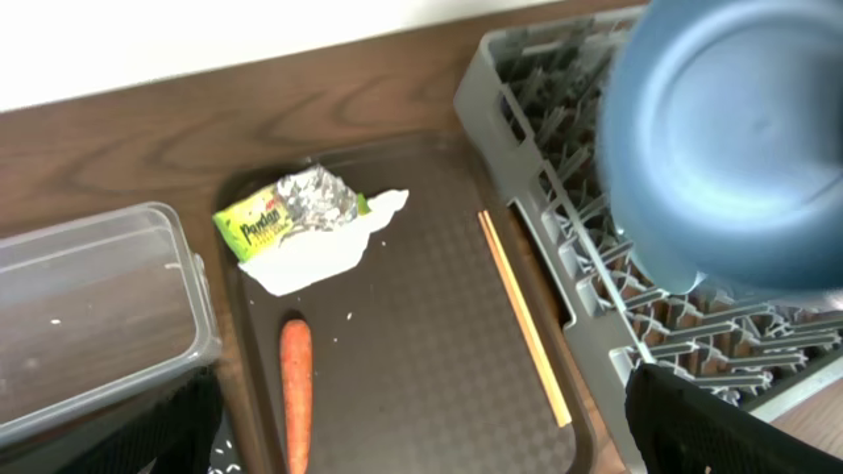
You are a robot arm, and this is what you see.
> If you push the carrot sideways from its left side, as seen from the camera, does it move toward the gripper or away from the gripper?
Toward the gripper
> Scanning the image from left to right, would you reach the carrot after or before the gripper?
Before
